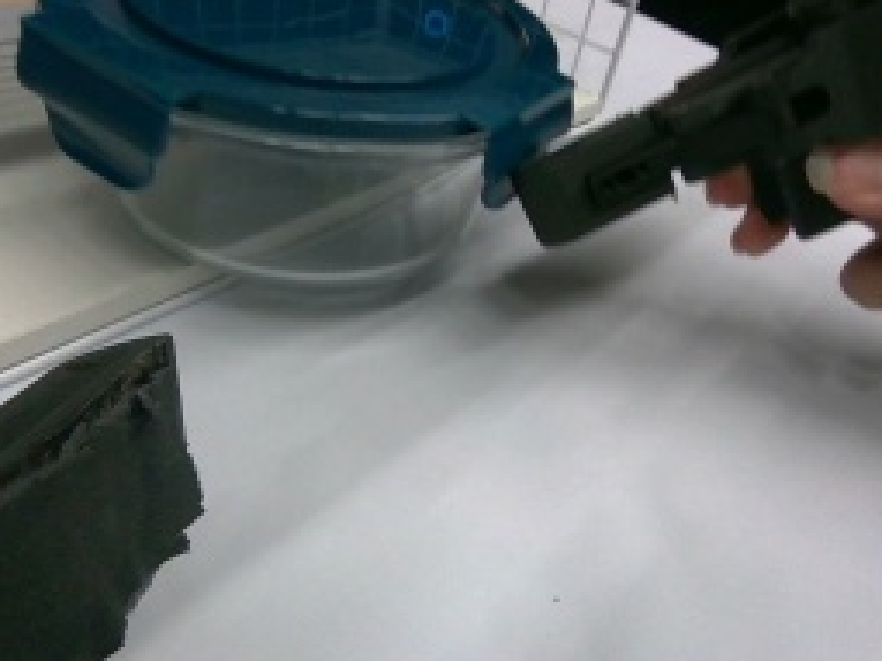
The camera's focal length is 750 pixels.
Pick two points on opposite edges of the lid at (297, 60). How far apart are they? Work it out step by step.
True span ≈ 14.8 cm
Edges: (22, 47), (561, 73)
Span in the image = √((561 − 22)² + (73 − 47)²) = 540 px
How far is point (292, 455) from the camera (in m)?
0.200
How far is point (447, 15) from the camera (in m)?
0.259
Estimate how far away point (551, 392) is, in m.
0.238
